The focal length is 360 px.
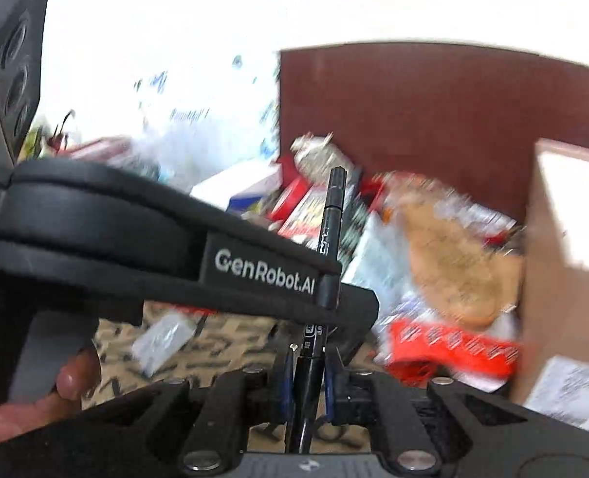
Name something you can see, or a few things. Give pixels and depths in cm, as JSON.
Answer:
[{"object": "red packet", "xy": [451, 345], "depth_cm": 20.5}]

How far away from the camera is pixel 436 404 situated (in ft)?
0.252

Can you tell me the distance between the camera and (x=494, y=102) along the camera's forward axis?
0.378 meters

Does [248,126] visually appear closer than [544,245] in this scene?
No

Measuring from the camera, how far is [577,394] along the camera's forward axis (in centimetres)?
14.8

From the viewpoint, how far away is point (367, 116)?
498 millimetres

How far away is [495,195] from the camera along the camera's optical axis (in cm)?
42.0

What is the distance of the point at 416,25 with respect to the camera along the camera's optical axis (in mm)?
430

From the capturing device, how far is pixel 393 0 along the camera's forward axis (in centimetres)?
43.1

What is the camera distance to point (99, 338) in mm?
304

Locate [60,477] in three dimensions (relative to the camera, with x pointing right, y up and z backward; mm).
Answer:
(-40, -39, -41)

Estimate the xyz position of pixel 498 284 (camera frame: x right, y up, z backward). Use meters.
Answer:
(0.158, -0.033, -0.248)

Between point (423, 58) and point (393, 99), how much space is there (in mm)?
75

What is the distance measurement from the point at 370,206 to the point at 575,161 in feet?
0.852

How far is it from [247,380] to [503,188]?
440 millimetres

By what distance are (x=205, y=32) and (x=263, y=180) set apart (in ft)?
1.297

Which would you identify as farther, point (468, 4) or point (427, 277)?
point (468, 4)

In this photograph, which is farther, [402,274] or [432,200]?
[432,200]
